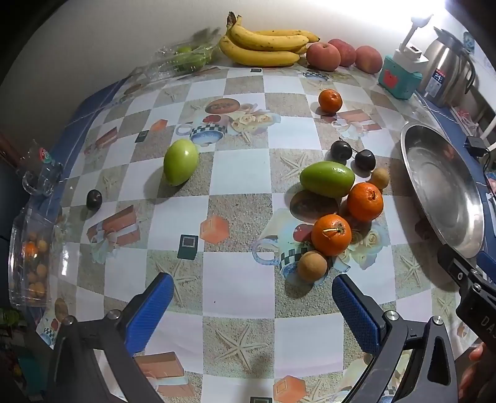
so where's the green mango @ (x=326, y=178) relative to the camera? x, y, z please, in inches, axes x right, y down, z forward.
(2.8, -1.5, 6.6)
